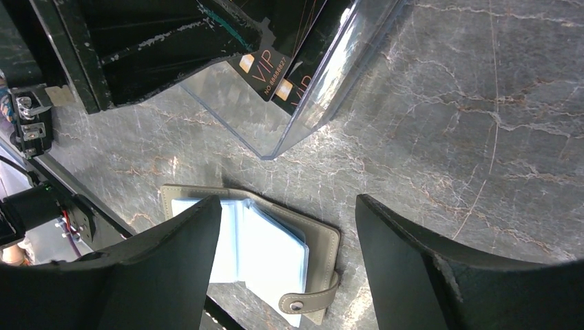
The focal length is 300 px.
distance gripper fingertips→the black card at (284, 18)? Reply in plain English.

The separation between the fingertips and the black card at (284, 18) measures 9.4 centimeters.

